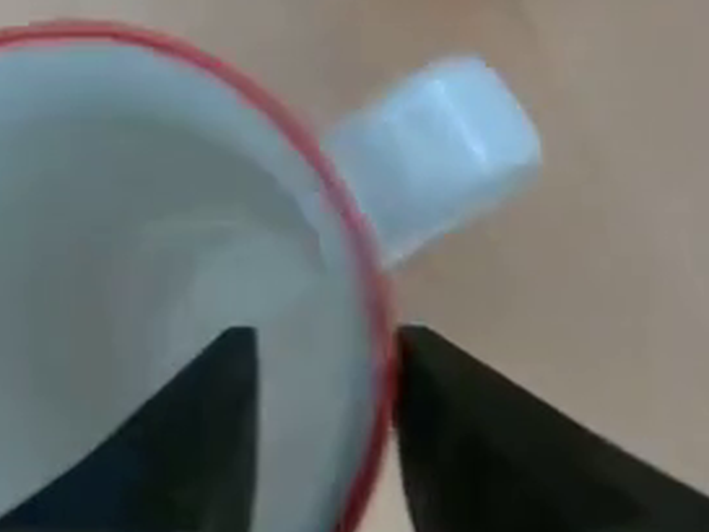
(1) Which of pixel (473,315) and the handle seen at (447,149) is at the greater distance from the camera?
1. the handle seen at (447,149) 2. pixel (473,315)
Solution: 2
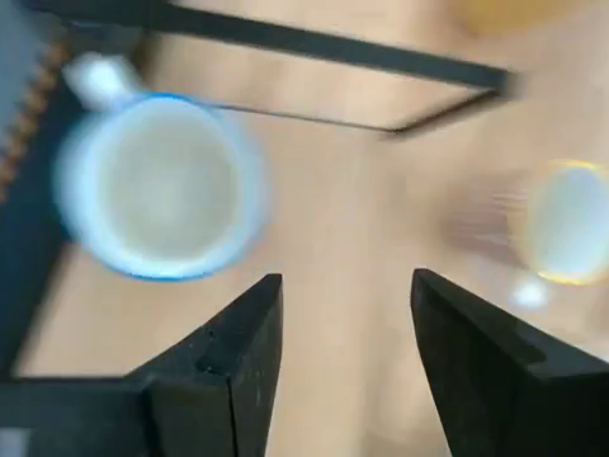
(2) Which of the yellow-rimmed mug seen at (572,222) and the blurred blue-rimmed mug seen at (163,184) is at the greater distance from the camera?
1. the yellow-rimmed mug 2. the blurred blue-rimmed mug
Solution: 1
